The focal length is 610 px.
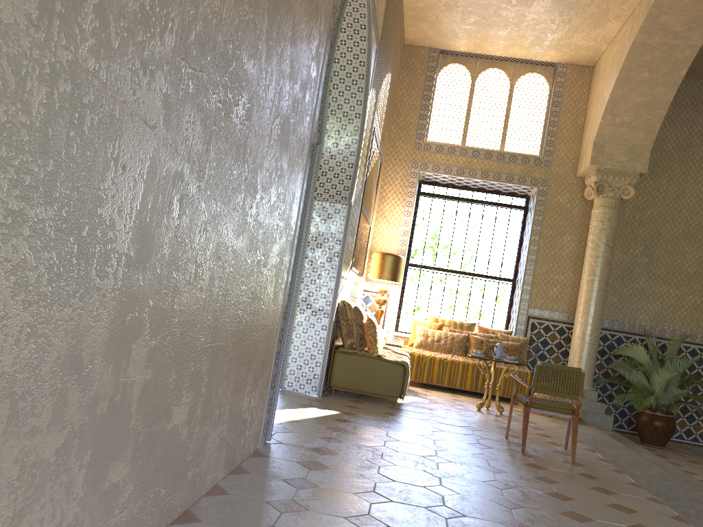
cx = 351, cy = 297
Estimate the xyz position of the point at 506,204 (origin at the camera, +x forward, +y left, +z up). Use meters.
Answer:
(15.35, -3.93, 2.34)

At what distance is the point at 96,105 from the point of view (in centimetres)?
227

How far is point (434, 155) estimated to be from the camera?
48.0ft

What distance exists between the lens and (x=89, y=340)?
2490 millimetres

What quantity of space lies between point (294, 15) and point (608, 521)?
5.06 meters

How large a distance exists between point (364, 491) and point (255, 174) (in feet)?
9.04

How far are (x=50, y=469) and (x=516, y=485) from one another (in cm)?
491

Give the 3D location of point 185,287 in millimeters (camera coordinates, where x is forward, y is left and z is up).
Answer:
(3425, 934, 58)

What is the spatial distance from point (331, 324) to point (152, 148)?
277 inches

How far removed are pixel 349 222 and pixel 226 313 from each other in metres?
5.69

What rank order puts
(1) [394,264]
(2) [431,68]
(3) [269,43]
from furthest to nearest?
(2) [431,68], (1) [394,264], (3) [269,43]

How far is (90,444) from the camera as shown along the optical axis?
2.64m

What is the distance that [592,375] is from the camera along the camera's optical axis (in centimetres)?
1329

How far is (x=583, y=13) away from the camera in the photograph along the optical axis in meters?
12.0

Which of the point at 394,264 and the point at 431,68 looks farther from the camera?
the point at 431,68

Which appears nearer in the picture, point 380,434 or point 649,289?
point 380,434

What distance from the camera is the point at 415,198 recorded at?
48.0 feet

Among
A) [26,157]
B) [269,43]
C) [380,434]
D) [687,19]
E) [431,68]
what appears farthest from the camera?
[431,68]

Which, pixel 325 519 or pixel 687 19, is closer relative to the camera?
pixel 325 519

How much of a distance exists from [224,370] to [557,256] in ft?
37.7

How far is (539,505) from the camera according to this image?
5.59 metres

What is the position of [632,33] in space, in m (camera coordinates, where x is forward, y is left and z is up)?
(11.50, -5.32, 4.99)

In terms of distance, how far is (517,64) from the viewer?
48.3 ft
